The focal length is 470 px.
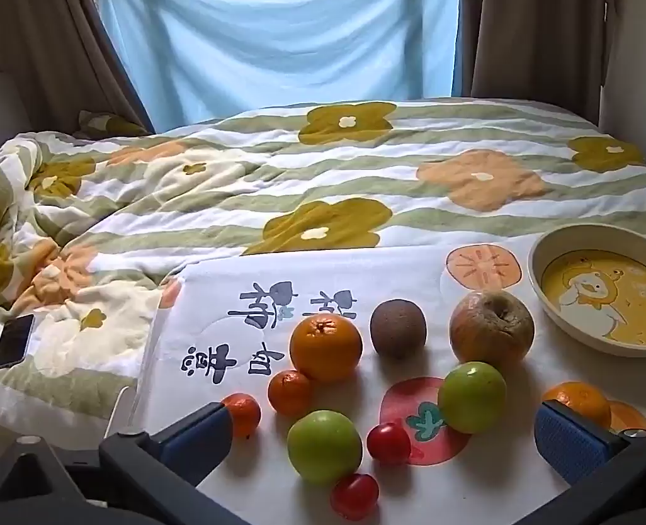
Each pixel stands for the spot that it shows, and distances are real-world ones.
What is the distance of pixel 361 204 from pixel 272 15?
972mm

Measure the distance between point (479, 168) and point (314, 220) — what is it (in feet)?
1.356

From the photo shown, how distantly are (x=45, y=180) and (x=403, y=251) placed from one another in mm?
1104

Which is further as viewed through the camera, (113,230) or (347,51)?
(347,51)

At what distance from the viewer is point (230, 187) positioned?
109.7cm

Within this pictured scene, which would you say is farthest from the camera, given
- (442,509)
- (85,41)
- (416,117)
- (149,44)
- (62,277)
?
(149,44)

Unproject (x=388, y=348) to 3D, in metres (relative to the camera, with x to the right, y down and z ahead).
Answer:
(0.054, 0.071, 0.381)

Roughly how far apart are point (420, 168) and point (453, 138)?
7.42 inches

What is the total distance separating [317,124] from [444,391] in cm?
110.3

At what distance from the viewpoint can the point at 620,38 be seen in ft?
3.874

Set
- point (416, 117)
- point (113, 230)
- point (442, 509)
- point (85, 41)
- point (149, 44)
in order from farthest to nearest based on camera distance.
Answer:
1. point (149, 44)
2. point (85, 41)
3. point (416, 117)
4. point (113, 230)
5. point (442, 509)

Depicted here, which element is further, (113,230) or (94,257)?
(113,230)

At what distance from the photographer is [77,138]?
1.436m

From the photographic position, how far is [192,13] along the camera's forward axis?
1476mm

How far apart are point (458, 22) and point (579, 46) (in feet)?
1.432

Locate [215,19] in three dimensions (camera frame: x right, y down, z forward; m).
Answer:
(-0.404, -0.866, 1.494)

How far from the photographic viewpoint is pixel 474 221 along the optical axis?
0.863 metres

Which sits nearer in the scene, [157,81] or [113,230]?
[113,230]

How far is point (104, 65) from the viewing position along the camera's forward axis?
1.476m

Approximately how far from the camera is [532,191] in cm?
94.1

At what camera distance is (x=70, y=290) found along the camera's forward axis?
863mm

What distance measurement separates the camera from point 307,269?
0.514m

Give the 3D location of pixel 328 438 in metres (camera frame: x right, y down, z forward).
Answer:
(0.002, 0.116, 0.297)
